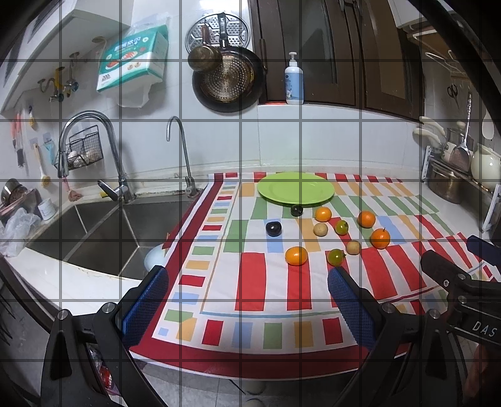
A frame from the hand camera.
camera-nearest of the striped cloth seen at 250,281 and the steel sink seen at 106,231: striped cloth
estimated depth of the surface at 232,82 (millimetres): 466
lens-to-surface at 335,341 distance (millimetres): 174
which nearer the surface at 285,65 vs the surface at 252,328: surface at 252,328
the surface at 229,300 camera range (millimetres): 247
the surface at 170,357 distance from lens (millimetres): 168
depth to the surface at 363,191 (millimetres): 516
